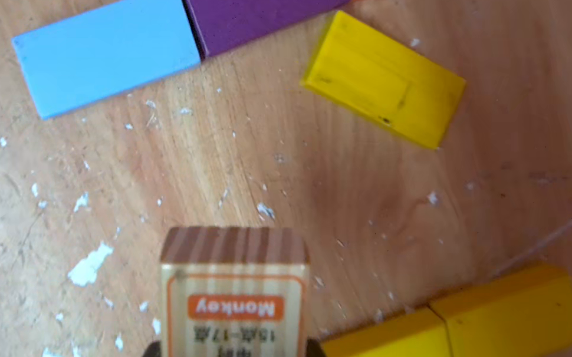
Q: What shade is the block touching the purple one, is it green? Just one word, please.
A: Blue.
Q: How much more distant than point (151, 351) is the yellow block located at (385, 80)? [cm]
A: 7.1
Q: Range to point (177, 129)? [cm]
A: 15.6
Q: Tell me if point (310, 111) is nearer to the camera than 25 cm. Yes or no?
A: Yes.
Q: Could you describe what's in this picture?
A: Several painted blocks lie on a worn wooden surface, with a wooden piece that has a printed label in the foreground.
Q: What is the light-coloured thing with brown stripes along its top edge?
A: It's a wooden block with an upside-down printed label reading "Monkey".
